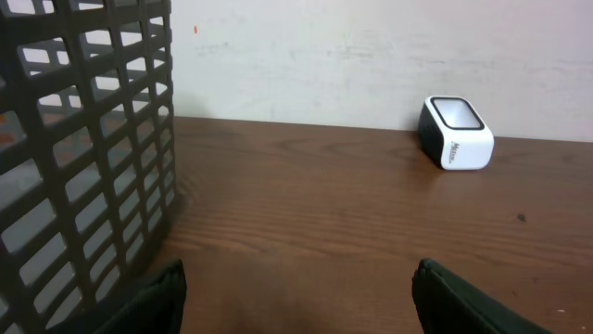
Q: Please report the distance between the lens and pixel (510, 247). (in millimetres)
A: approximately 347 mm
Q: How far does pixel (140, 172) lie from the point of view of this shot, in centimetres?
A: approximately 23 cm
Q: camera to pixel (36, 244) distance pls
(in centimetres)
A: approximately 14 cm
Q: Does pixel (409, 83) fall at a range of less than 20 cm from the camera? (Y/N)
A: N
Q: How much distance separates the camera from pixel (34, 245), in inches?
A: approximately 5 in
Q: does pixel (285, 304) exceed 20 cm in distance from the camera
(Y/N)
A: Y
